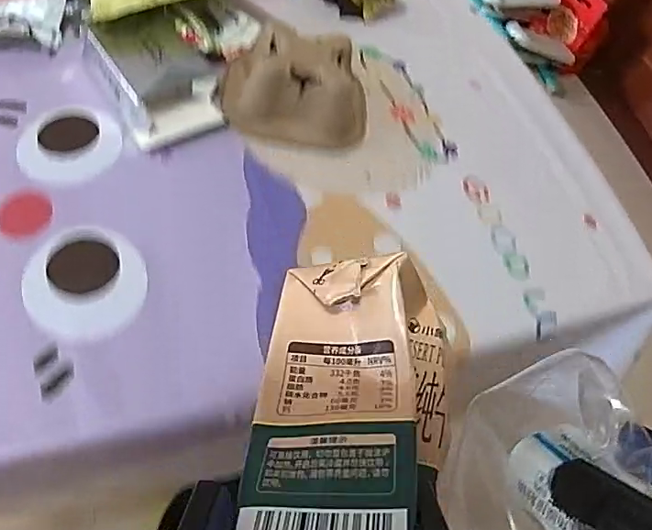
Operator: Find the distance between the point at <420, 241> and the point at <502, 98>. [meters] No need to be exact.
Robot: 0.20 m
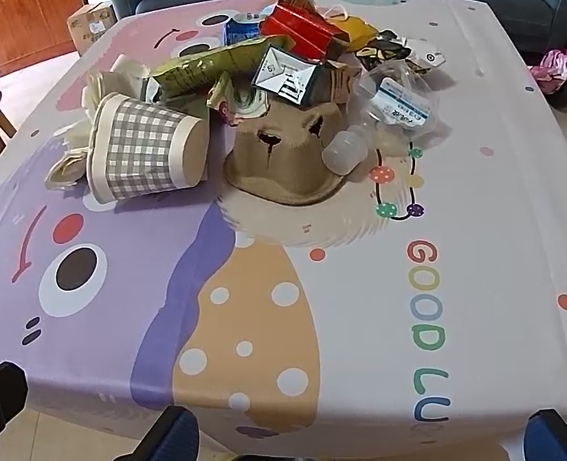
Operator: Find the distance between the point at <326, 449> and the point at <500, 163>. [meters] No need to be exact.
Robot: 0.25 m
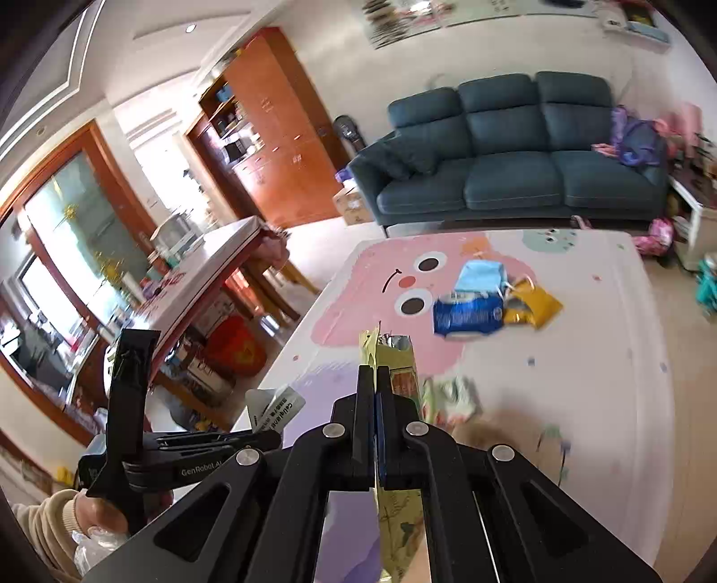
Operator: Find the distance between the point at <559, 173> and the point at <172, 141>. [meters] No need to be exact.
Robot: 5.13 m
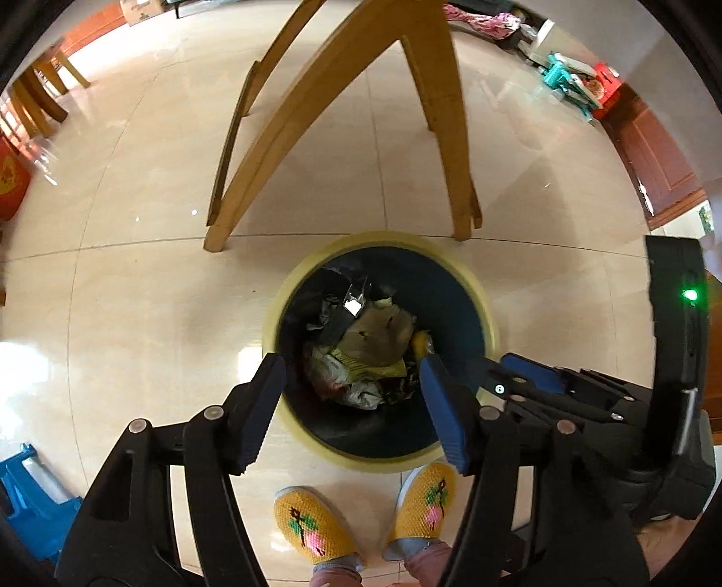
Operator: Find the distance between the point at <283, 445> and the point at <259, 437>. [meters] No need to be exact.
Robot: 0.45 m
